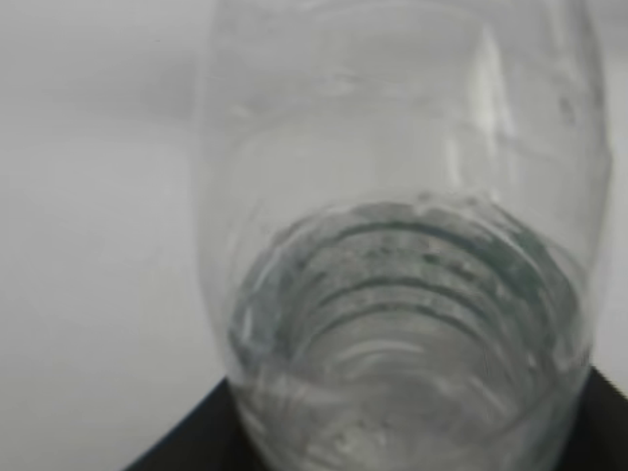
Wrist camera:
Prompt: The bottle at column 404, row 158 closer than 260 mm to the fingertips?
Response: Yes

